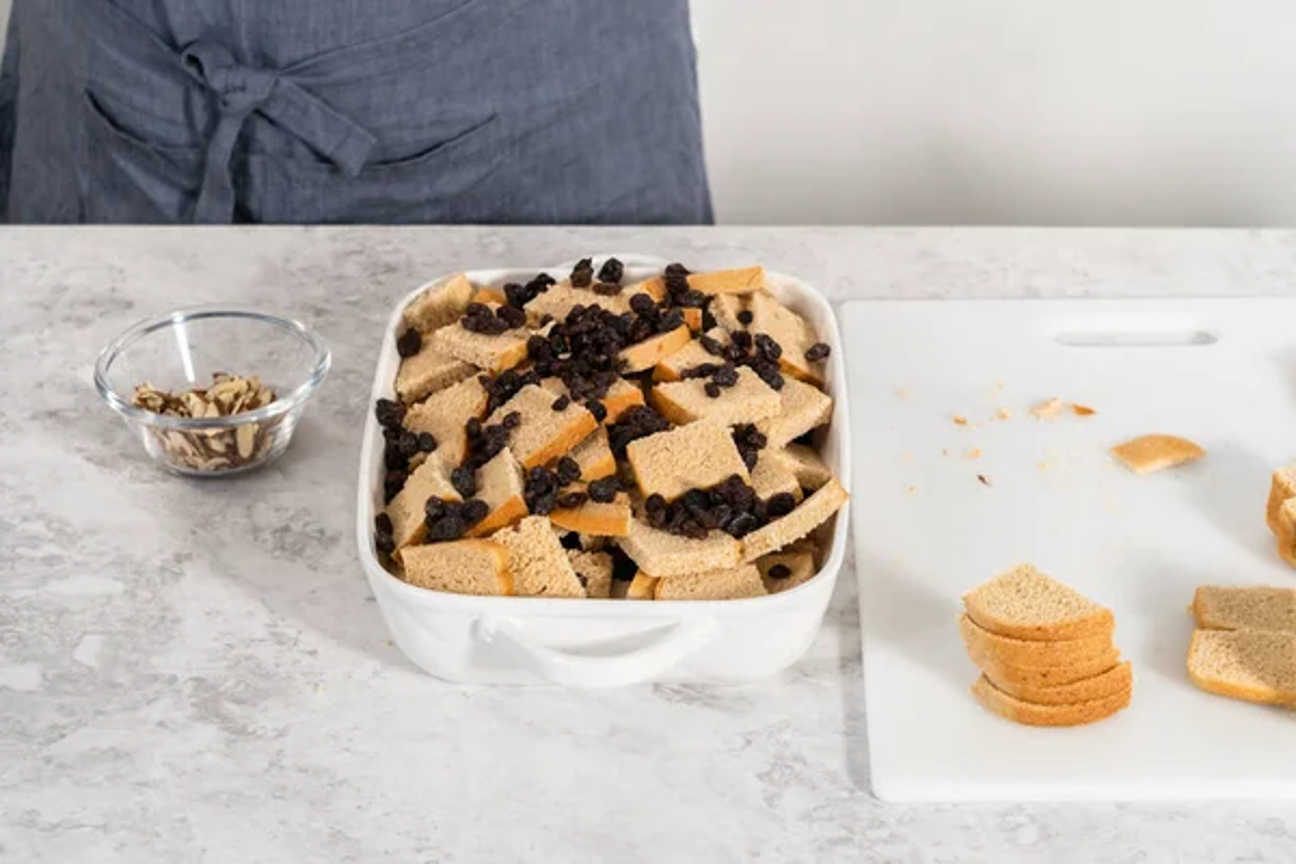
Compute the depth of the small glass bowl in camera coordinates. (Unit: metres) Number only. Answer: 1.32
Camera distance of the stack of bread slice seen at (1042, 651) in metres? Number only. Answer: 1.10
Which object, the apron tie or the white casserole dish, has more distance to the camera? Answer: apron tie
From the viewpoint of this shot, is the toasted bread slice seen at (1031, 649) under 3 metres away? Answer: Yes.
